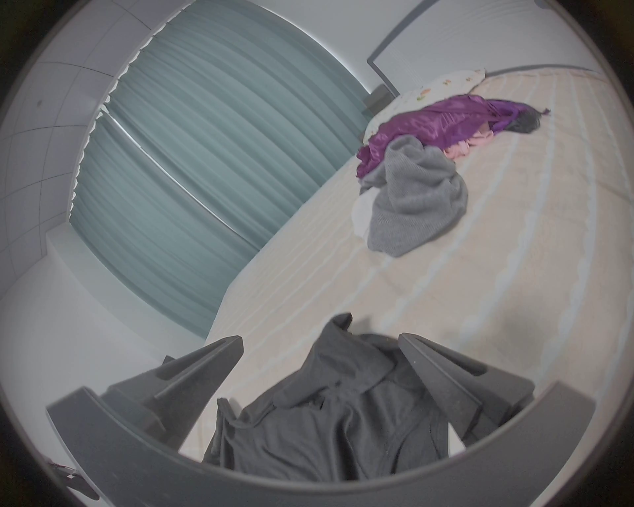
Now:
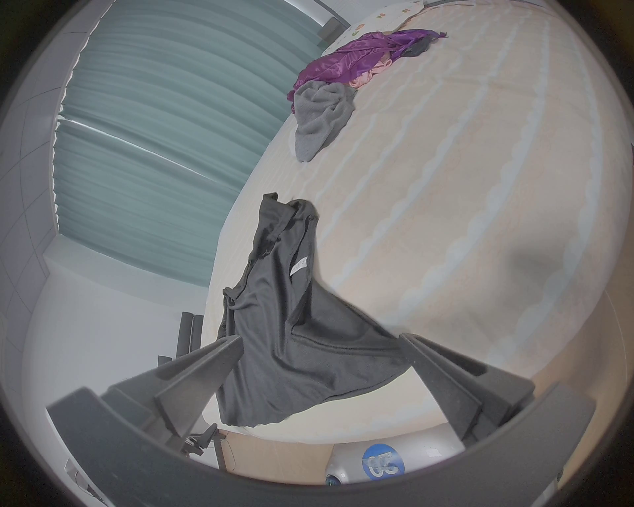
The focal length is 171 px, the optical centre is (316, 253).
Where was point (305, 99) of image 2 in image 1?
[408, 159]
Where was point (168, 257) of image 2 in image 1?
[167, 294]
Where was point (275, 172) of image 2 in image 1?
[317, 247]
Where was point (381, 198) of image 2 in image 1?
out of view
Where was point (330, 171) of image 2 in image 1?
[465, 299]
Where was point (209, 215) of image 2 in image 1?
[221, 264]
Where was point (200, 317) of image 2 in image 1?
hidden
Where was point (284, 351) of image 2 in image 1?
out of view
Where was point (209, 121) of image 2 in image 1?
[244, 168]
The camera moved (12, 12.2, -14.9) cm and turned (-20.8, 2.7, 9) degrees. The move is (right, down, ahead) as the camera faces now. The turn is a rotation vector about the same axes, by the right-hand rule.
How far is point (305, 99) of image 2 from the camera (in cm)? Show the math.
In image 1: (408, 159)
Lens distortion: too large to triangulate
Depth ≈ 29.9 cm
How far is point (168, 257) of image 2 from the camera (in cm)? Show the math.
In image 1: (167, 294)
Lens distortion: too large to triangulate
Depth ≈ 177.0 cm
